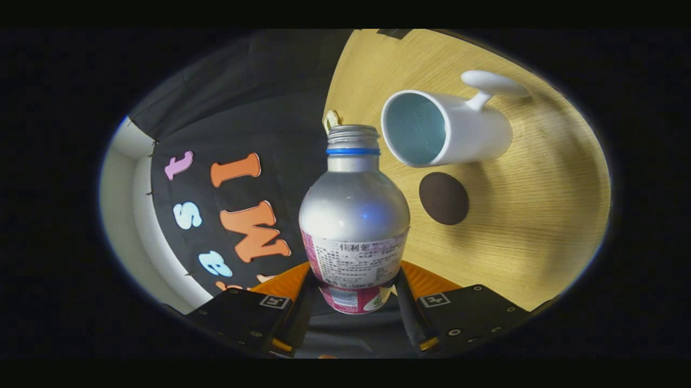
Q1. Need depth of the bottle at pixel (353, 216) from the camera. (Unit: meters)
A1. approx. 0.077 meters

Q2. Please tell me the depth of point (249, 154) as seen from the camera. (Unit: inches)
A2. approx. 23.8 inches

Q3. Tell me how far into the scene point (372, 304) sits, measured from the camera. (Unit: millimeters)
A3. approx. 110 millimeters

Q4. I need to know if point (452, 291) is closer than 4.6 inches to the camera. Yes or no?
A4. yes

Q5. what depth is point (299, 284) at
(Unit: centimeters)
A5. approx. 9.5 centimeters

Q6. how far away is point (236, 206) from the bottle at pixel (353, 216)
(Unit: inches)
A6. approx. 27.5 inches

